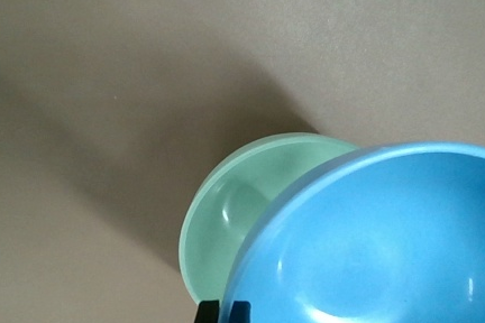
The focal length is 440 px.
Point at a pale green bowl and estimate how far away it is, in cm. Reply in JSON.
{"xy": [227, 225], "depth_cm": 27.8}
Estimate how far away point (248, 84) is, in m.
0.266
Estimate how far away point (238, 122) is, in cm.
27.3
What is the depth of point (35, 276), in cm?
28.9
